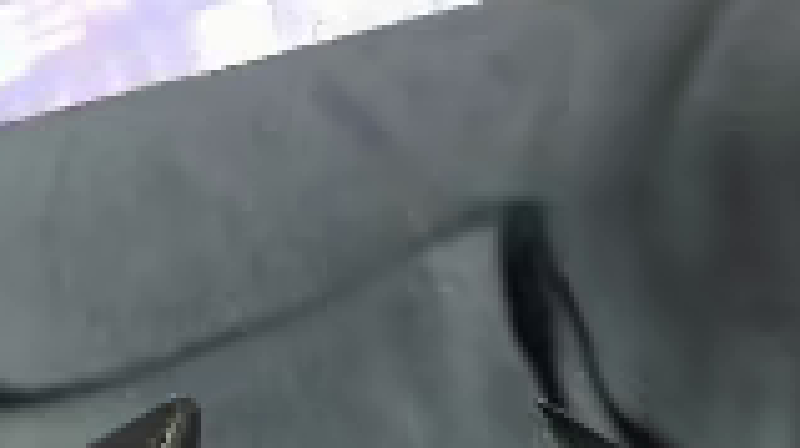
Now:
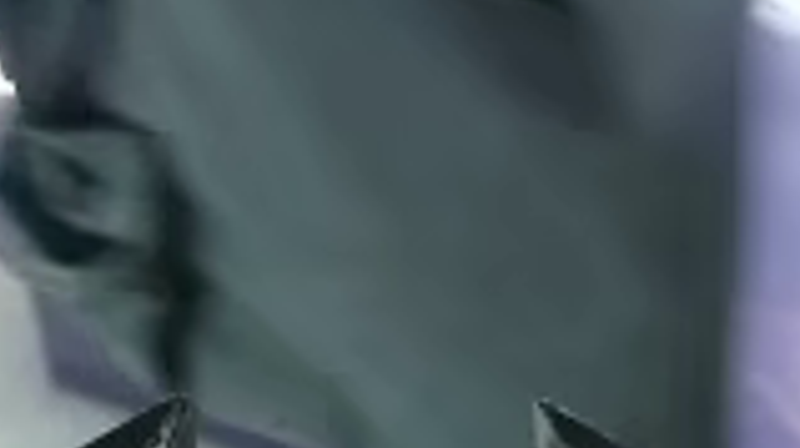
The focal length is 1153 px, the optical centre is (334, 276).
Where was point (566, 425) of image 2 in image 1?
on the gripper
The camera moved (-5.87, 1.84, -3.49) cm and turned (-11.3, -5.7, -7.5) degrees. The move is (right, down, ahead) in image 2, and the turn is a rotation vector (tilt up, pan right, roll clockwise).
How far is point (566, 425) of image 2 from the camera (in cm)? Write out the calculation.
Match in image 1: it moves with the camera, so can't triangulate
Depth: about 18.4 cm
